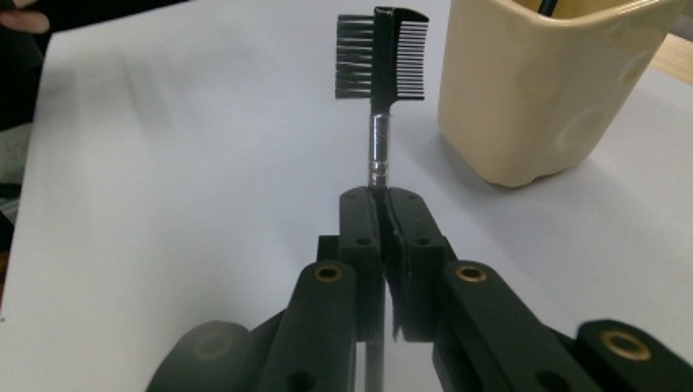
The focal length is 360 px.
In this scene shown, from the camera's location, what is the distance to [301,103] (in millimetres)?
309

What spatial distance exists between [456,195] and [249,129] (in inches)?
6.82

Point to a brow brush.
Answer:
(381, 66)

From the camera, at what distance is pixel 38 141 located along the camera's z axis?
313 mm

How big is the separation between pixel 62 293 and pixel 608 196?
340 mm

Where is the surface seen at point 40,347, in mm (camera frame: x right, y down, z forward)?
(-169, 84, 194)

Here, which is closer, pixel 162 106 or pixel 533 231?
pixel 533 231

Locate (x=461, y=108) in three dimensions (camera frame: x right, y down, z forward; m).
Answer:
(0.071, -0.053, 0.218)

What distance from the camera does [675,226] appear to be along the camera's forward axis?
7.94 inches

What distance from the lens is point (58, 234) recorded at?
0.799ft

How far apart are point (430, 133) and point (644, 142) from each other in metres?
0.144

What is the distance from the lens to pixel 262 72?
346mm

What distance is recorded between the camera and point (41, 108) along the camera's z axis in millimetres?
345

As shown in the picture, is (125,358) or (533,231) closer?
(125,358)

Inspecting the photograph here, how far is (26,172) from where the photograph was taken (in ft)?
0.947

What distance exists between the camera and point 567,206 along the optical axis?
21.7 centimetres

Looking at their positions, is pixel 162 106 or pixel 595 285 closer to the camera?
pixel 595 285

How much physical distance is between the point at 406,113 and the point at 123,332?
241 mm
